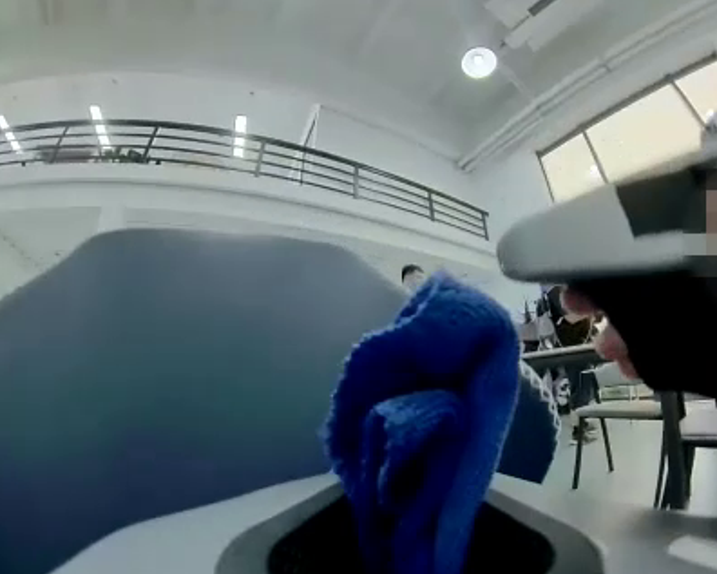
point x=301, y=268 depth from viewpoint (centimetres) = 25.4
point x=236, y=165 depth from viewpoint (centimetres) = 331.3
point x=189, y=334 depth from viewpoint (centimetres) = 18.5
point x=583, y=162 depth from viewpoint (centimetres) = 349.6
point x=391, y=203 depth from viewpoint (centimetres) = 406.8
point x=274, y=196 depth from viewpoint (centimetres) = 300.6
